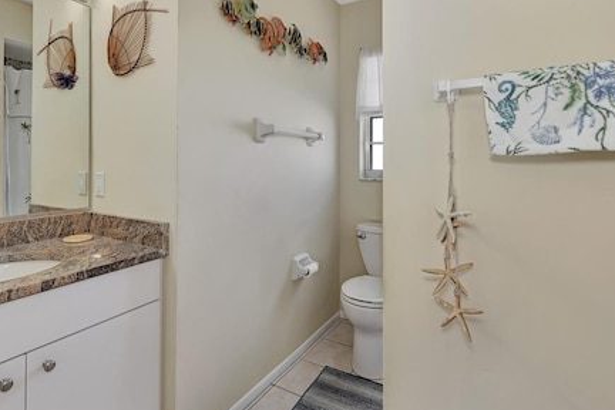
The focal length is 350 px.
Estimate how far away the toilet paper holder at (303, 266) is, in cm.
211.5
